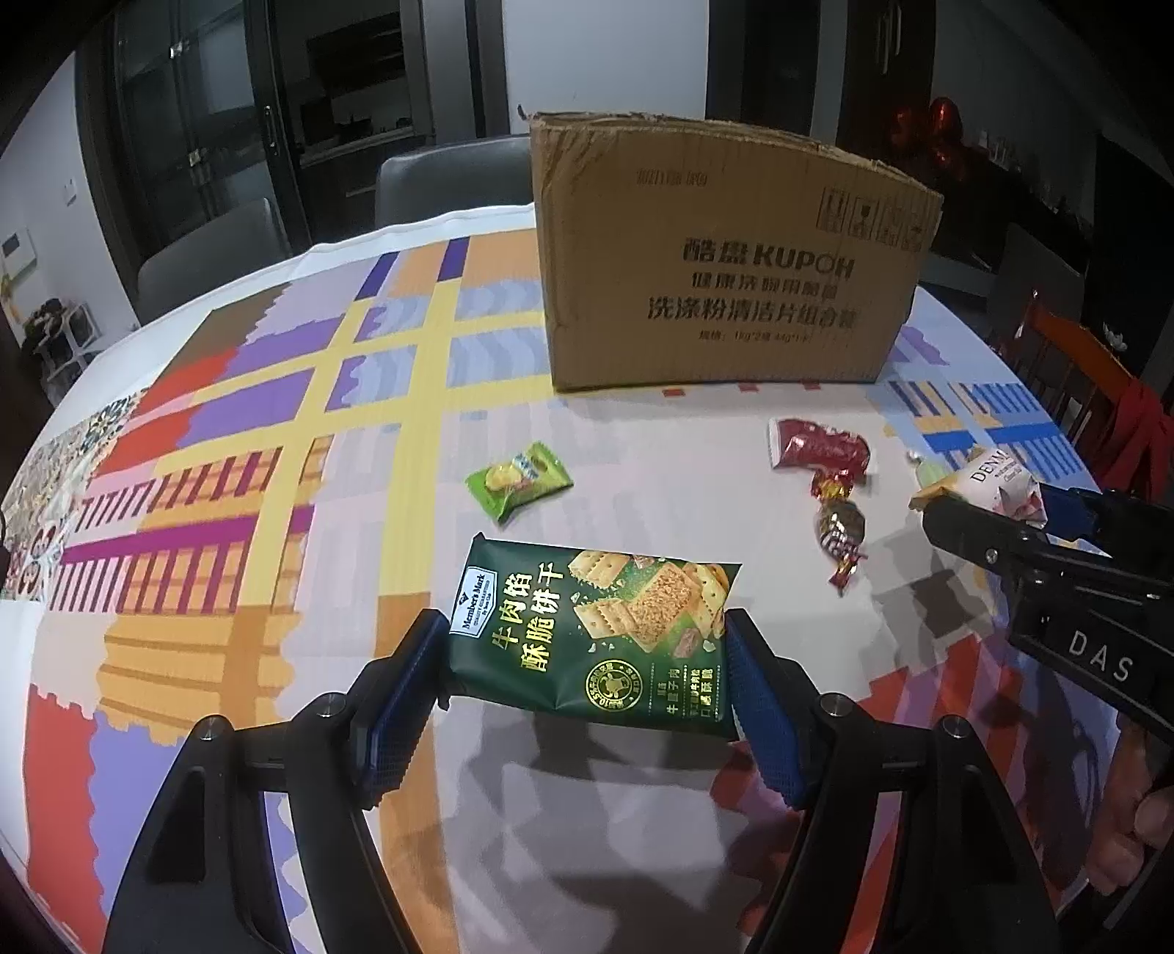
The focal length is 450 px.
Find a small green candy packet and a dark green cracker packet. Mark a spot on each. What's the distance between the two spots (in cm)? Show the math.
Small green candy packet: at (519, 478), depth ≈ 20.5 cm
Dark green cracker packet: at (599, 635), depth ≈ 11.0 cm
Gap across the image ≈ 5.5 cm
Depth gap = 20.5 − 11.0 = 9.5 cm
Total distance = √(gap across the image² + depth gap²) = √(5.5² + 9.5²) = 11.0 cm
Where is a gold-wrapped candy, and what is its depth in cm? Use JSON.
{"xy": [841, 529], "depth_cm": 17.9}
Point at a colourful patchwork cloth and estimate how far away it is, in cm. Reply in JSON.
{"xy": [294, 441], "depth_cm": 24.9}
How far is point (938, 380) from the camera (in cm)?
28.2
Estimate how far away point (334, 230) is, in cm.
254.6
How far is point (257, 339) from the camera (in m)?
0.351
